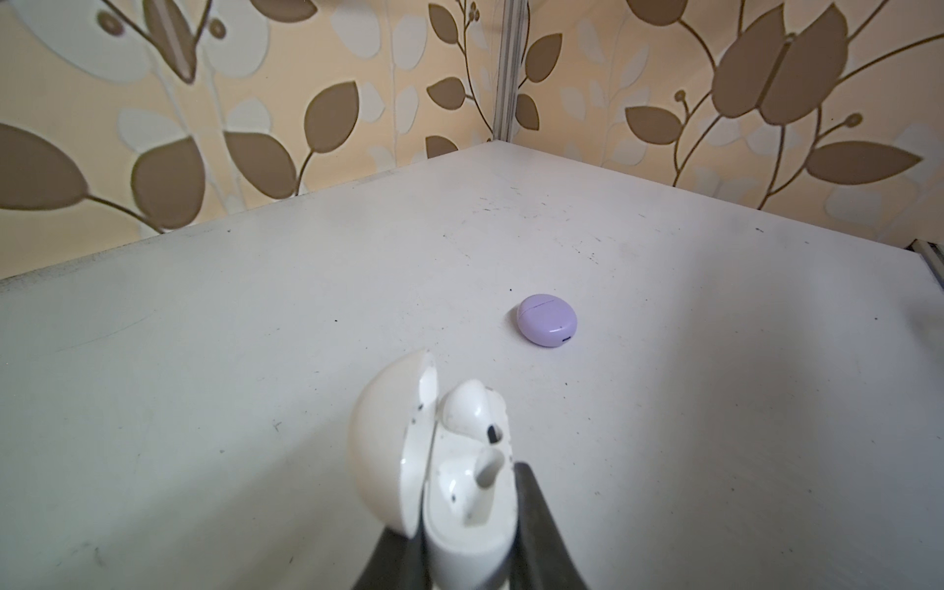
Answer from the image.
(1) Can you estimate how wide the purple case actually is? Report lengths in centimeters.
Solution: ~4.8 centimeters.
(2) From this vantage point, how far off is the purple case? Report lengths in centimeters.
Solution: ~26.9 centimeters.
